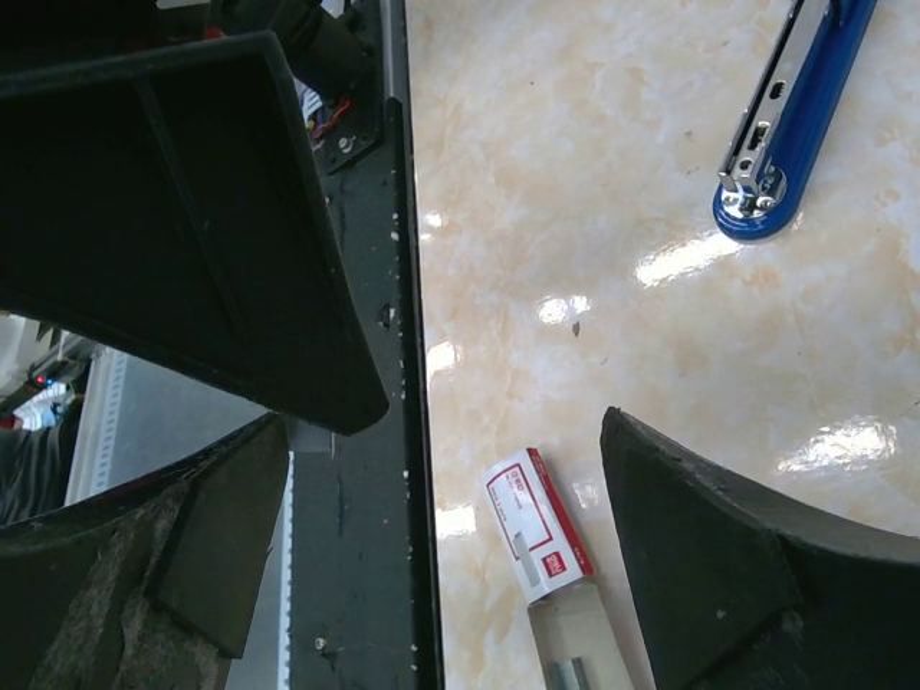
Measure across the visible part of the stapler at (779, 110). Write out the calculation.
Actual size ~ 3.8 cm
Endpoints: (750, 99), (827, 129)
Apparent size = sqrt((827 - 750)**2 + (129 - 99)**2) = 83 px
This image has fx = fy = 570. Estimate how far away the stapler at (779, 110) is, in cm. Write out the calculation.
Distance = focal length * actual size / apparent size = 570 * 3.8 / 83 = 26.1 cm
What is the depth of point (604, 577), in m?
0.27
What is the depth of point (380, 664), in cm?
33.7
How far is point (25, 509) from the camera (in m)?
0.89
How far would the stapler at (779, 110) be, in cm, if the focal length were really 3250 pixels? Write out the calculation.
Distance = focal length * actual size / apparent size = 3250 * 3.8 / 83 = 148.8 cm
